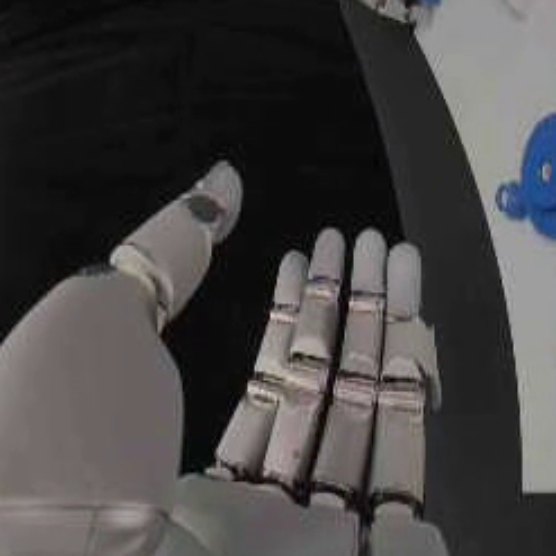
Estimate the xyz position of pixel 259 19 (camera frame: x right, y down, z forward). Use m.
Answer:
(-0.025, -0.718, 0.938)

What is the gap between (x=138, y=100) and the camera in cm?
79.2

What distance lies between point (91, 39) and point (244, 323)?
3.637ft

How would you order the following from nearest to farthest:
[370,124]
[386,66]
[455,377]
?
[455,377] → [386,66] → [370,124]

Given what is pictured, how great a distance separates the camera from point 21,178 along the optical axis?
2.231 ft

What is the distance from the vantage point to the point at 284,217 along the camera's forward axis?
666 mm

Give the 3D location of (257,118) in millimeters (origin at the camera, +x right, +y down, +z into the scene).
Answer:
(-42, -333, 767)

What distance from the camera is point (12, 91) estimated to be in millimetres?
831

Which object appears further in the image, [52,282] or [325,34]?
[325,34]

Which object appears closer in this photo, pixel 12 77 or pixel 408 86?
pixel 408 86

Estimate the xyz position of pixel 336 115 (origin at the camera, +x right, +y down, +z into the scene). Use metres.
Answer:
(0.164, -0.337, 0.777)

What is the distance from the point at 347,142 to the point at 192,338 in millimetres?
529

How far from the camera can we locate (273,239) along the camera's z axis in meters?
0.65

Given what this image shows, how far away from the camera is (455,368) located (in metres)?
0.28

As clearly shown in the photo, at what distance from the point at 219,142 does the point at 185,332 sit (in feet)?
1.30

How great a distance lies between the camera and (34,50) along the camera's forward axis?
3.028 ft

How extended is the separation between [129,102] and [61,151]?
0.775 ft

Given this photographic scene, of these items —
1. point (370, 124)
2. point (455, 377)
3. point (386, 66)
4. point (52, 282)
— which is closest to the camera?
point (455, 377)

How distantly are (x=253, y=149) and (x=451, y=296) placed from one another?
0.56 m

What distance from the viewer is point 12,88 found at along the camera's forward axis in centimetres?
83.6

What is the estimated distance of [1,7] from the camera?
0.83 m

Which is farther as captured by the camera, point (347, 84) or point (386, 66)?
point (347, 84)

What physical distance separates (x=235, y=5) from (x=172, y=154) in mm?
627
